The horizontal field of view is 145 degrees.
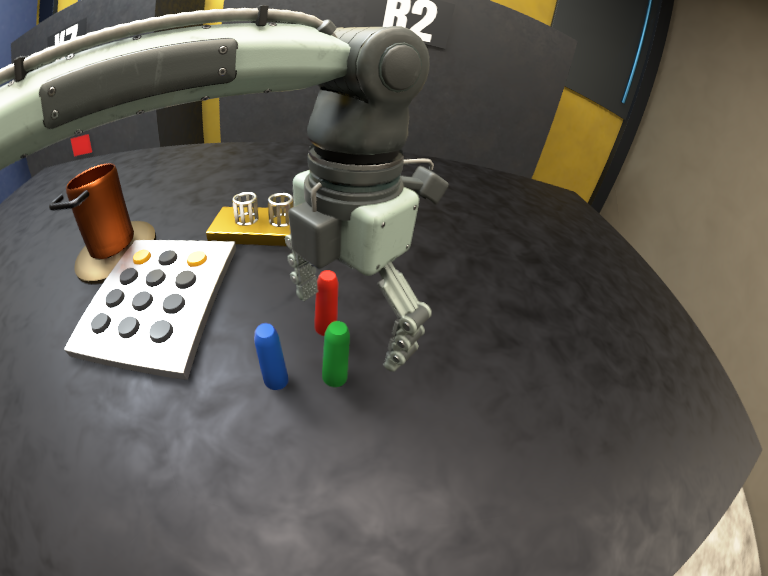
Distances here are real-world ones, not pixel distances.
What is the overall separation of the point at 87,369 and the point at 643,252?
12.214 feet

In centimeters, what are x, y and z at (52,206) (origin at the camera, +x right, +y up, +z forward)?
(-53.3, 13.1, 26.4)

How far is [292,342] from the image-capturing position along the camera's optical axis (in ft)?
1.267

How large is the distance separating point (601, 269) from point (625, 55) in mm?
2868

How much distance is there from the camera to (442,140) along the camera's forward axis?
166.0cm

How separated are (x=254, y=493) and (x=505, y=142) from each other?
6.702 feet

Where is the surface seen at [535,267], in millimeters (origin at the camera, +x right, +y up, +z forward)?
(341, 46, 626)

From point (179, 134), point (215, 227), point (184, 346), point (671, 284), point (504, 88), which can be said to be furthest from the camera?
point (671, 284)

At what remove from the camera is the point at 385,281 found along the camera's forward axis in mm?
225

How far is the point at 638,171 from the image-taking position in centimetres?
227.4

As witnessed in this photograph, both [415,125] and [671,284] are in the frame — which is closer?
[415,125]

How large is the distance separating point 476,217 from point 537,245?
17.6 cm

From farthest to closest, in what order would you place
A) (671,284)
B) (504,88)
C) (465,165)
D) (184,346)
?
(671,284) → (504,88) → (465,165) → (184,346)

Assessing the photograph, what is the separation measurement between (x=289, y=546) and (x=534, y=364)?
408 mm

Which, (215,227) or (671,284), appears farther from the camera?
(671,284)

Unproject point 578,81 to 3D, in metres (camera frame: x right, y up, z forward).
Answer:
(1.729, 1.835, 1.870)

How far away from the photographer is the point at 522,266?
2.029ft

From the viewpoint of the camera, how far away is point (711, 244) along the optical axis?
1.493 meters

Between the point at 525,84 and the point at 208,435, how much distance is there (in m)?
2.076

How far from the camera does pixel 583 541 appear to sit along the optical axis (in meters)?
0.218

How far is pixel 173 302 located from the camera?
1.184ft

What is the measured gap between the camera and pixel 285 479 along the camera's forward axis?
257 mm

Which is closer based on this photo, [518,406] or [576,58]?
[518,406]
